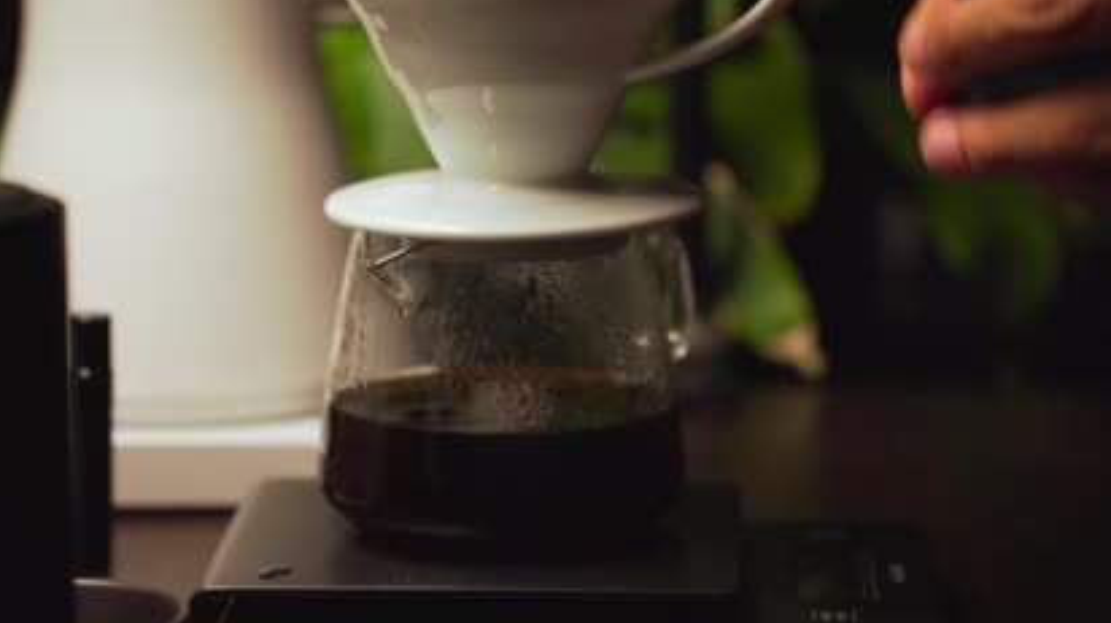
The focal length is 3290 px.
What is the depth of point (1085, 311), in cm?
137.4
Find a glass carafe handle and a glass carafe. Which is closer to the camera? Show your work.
Glass carafe handle: pixel (675, 289), depth ≈ 95.4 cm
Glass carafe: pixel (508, 387), depth ≈ 79.4 cm
Compare the depths: 79.4 < 95.4
Closer: glass carafe
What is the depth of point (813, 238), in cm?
133.0
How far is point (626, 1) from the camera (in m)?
0.771
